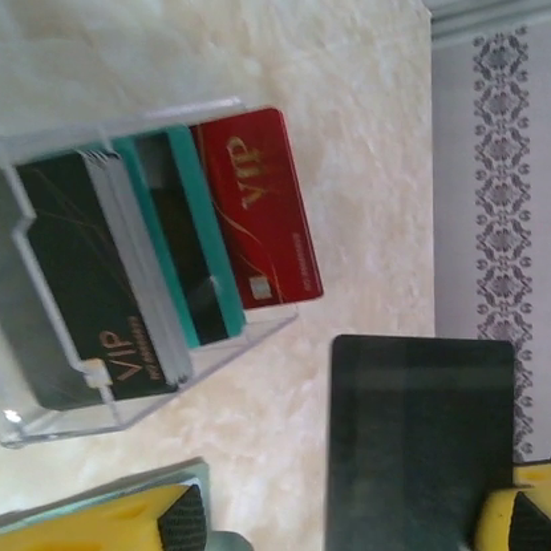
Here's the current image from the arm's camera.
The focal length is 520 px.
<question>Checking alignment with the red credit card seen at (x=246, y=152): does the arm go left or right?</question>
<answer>left</answer>
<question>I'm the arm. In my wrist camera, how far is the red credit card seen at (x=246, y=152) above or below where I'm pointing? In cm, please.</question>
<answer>up by 4.0</answer>
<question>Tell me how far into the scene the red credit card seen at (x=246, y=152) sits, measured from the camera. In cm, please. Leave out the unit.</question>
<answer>22.3</answer>
